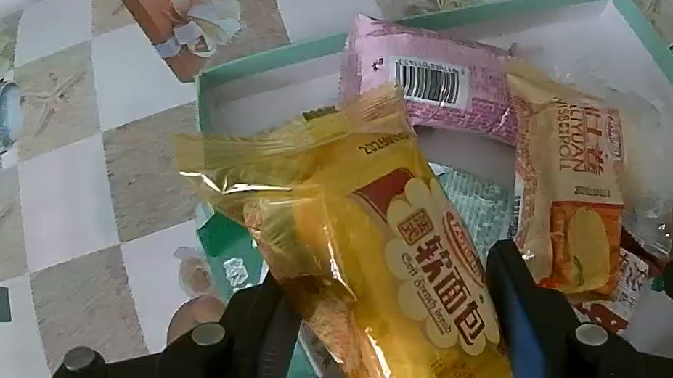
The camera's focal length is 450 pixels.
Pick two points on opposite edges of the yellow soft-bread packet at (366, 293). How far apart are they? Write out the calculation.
Actual size ≈ 4.0 cm
Opposite edges: (315, 332), (461, 222)
Size in pixels = sqrt((461 - 315)^2 + (332 - 222)^2) = 183 px
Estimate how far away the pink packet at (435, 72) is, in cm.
21.8
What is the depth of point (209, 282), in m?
0.19
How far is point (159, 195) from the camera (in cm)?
20.2
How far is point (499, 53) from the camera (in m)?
0.23
